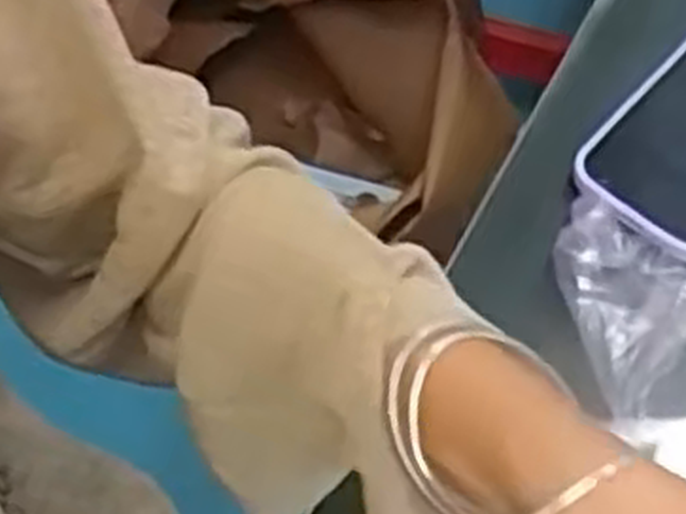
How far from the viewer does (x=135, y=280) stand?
392 mm

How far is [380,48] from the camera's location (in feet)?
4.044

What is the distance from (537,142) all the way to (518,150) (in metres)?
0.012

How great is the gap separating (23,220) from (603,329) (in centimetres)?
22.9

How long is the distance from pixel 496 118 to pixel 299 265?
79.8cm

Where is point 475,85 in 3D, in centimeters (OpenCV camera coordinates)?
(12.4, -16.1, 113.2)

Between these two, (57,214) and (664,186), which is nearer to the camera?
(57,214)

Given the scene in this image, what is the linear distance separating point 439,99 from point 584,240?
2.163ft

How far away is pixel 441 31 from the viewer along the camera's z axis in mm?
1155

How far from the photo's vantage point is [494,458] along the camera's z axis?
302 mm

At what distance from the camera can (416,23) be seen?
1.195 metres

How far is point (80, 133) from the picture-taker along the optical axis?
1.208 ft

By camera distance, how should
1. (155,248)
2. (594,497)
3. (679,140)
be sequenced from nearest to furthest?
1. (594,497)
2. (155,248)
3. (679,140)

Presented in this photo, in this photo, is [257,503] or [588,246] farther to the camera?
[588,246]

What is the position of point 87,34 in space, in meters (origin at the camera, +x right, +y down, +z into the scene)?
(-0.072, -0.063, 0.347)

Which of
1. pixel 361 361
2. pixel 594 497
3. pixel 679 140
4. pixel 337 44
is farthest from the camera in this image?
pixel 337 44

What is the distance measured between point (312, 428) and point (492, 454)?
0.227 ft

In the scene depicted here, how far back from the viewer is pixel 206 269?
0.388 meters

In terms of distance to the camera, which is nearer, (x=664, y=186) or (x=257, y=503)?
(x=257, y=503)

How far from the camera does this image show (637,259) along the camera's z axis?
511 mm

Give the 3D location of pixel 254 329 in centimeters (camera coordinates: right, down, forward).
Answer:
(-2.7, 2.2, 37.5)

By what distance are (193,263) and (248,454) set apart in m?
0.065

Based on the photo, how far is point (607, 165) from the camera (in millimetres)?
525
